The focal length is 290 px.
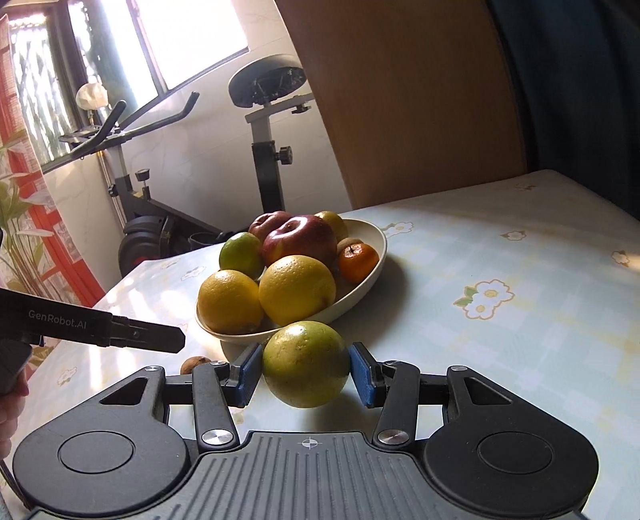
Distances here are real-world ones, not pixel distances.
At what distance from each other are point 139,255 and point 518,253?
1202mm

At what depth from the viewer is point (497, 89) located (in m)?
0.316

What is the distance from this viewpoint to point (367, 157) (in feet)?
1.413

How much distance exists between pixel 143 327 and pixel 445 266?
235 millimetres

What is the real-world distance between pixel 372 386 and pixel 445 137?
426mm

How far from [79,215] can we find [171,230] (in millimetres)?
596

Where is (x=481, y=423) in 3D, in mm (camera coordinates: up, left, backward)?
(-34, -41, -56)

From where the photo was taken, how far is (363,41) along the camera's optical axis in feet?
1.067

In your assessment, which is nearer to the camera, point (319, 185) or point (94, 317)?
point (94, 317)

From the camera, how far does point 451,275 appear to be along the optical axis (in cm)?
22.7

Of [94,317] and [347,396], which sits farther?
[347,396]

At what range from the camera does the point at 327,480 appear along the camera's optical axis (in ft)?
0.150

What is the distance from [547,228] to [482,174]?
0.692ft

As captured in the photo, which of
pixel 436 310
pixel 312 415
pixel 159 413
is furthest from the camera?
pixel 436 310

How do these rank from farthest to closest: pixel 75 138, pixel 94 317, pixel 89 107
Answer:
1. pixel 89 107
2. pixel 75 138
3. pixel 94 317

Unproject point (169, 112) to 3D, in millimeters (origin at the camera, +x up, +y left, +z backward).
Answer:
(701, 580, -1021)

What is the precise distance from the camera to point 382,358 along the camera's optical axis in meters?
0.184

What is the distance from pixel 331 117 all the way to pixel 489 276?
334mm

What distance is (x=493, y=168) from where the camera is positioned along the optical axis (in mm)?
386

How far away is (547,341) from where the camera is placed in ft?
0.446

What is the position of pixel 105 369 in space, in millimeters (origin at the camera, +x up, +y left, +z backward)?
(-111, 246, -292)

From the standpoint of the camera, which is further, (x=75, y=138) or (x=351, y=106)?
(x=75, y=138)

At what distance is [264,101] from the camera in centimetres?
69.0
